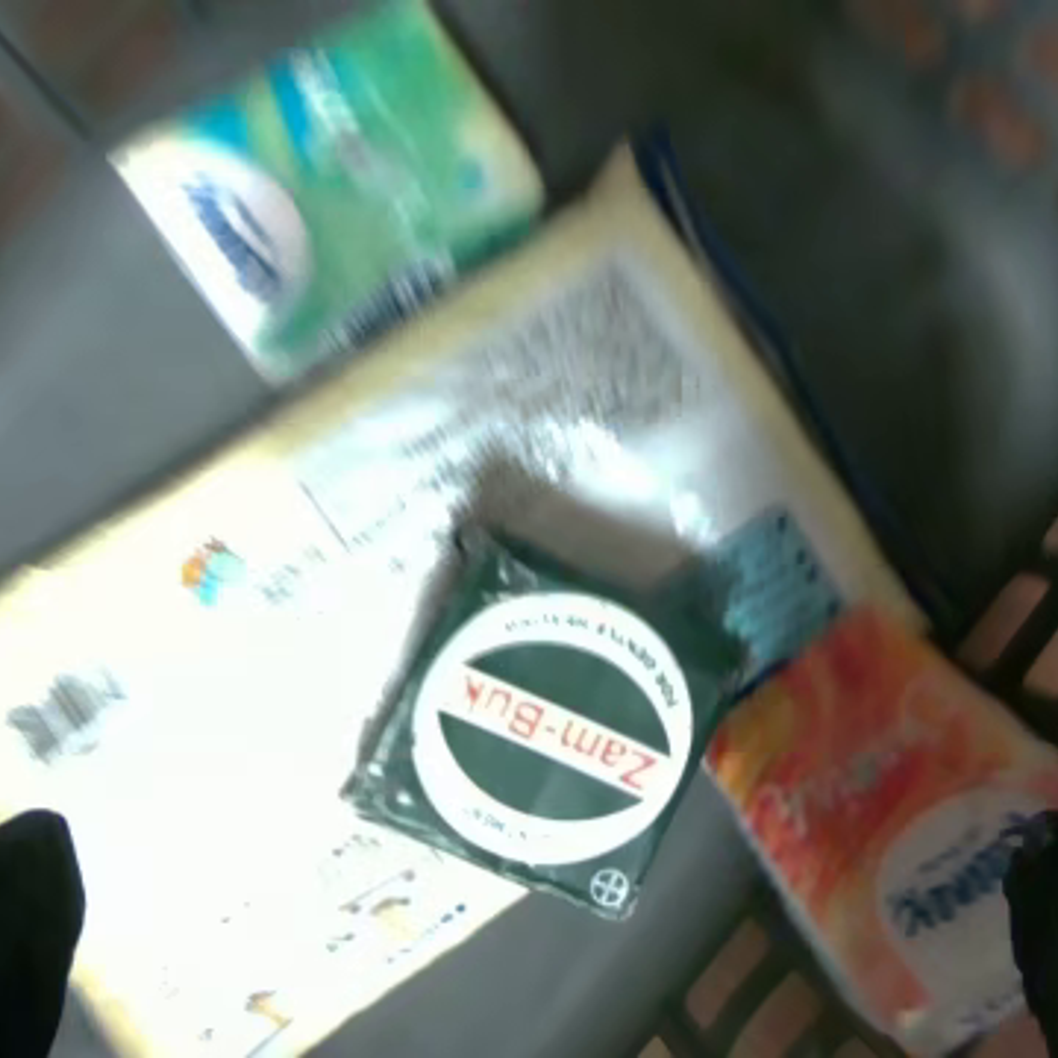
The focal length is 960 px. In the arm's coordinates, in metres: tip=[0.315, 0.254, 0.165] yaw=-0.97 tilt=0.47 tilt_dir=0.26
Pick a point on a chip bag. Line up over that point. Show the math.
Chip bag: at (886, 777)
Where the gripper would land: (450, 697)
Gap right in the picture ≈ 0.082 m
Gap up in the picture ≈ -0.014 m
Picture right, in the arm's axes = (cos(yaw), sin(yaw)) = (cos(-0.97), sin(-0.97)) = (0.565, -0.825)
Picture up, in the arm's axes = (-sin(yaw), cos(yaw)) = (0.825, 0.565)
Move = gap right · picture right + gap up · picture up = 0.082 · (0.565, -0.825) + (-0.014) · (0.825, 0.565) = (0.035, -0.076) m
New position = tip + move = (0.315, 0.254) + (0.035, -0.076) = (0.350, 0.178) m
Distance to move = √(0.035² + (-0.076)²) = 0.084 m
Already lined up (within 0.02 m)? 0.084 ≥ 0.02, so no
